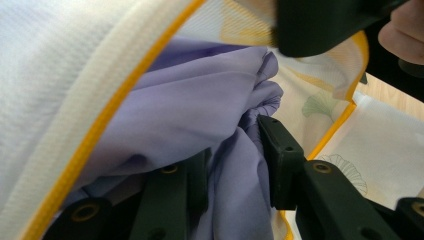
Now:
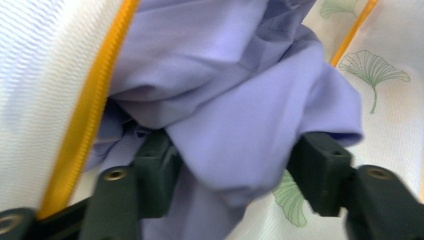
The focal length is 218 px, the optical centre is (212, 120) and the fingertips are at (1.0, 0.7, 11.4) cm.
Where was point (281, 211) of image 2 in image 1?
out of view
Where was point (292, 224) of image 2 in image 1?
out of view
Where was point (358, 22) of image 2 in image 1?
[335, 126]
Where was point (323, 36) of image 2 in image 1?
[301, 134]
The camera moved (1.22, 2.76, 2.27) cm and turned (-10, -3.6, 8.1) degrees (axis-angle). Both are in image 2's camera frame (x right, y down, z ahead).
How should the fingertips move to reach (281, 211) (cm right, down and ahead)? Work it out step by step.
Same point in image 1: out of view, so can't triangulate
Depth ≈ 13.3 cm
Right of the camera = (x − centre x) × depth / focal length = (281 − 212) × 13.3 / 218 = 4.2 cm
Down from the camera = (y − centre y) × depth / focal length = (211 − 120) × 13.3 / 218 = 5.6 cm
Offset = (right, down, depth) − fingertips = (4.2, 5.6, 13.3) − (1.0, 0.7, 11.4) = (3.2, 4.9, 1.9) cm
Would the fingertips close on that exact spot? no
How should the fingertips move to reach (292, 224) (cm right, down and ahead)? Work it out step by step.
Same point in image 1: out of view, so can't triangulate
Depth ≈ 13.0 cm
Right of the camera = (x − centre x) × depth / focal length = (292 − 212) × 13.0 / 218 = 4.8 cm
Down from the camera = (y − centre y) × depth / focal length = (224 − 120) × 13.0 / 218 = 6.2 cm
Offset = (right, down, depth) − fingertips = (4.8, 6.2, 13.0) − (1.0, 0.7, 11.4) = (3.8, 5.5, 1.6) cm
Would the fingertips close on that exact spot? no
